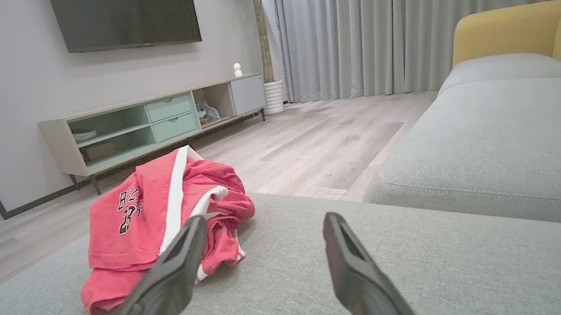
Could you tell me how far apart the TV cabinet seen at (149, 124) and the garment seen at (149, 217) really are? Round it. 196 cm
Looking at this photo, what's the depth of the garment seen at (149, 217)? Round it. 31 cm
Tell me the distance between the camera and the TV cabinet seen at (149, 124). Round it. 208 cm
Depth of point (113, 27) minus depth of point (40, 293)? Round it. 179 cm
Along the viewing direction, how far away is point (233, 43)? Round it. 330 cm
